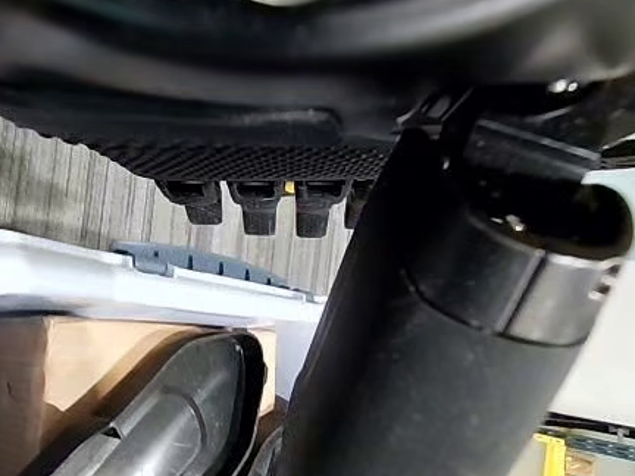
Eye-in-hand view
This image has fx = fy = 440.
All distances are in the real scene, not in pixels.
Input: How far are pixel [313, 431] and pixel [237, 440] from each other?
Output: 34.5 centimetres.
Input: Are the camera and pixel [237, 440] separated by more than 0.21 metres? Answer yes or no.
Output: Yes.
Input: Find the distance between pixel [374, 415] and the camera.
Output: 6.6 centimetres.
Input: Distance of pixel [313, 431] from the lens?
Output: 7.2 centimetres.
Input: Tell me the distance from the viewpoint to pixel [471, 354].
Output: 6.0 centimetres.
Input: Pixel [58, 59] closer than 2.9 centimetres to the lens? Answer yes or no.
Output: No.
